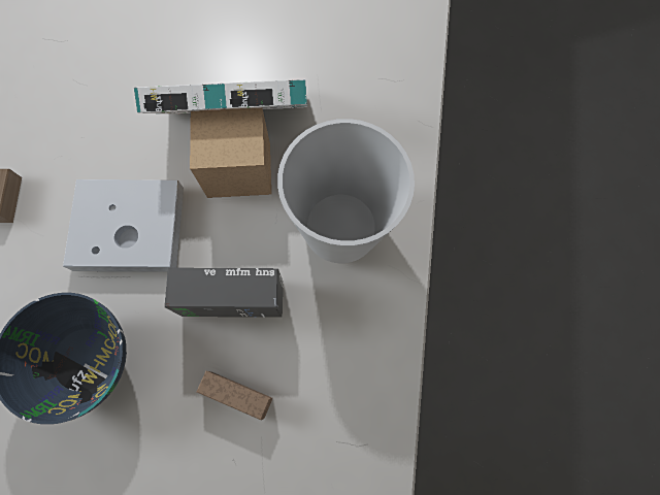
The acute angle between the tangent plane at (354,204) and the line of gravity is 89°.
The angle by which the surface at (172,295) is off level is 0°.
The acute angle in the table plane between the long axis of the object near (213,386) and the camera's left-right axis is 22°.
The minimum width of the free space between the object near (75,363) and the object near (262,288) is 3 cm.
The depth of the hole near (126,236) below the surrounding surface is 1 cm.
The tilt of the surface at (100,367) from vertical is 90°.
